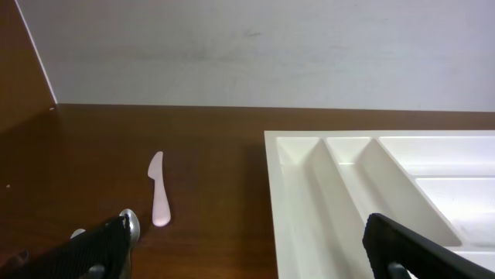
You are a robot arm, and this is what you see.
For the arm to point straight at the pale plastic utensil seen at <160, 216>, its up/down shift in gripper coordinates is 14.7 cm down.
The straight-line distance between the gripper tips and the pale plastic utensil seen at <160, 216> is 24.5 cm.
